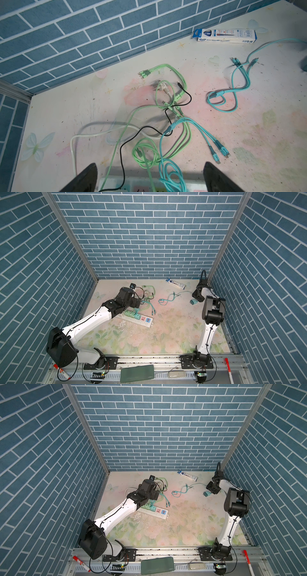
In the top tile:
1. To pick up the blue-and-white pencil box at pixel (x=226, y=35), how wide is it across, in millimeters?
Probably around 47 millimeters.
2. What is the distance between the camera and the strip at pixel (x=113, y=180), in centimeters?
I'd say 27.8 centimeters.
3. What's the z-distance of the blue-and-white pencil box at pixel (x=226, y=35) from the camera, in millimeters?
It's roughly 387 millimeters from the lens.
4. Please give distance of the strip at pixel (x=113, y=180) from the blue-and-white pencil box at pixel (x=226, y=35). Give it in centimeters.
I get 56.6 centimeters.
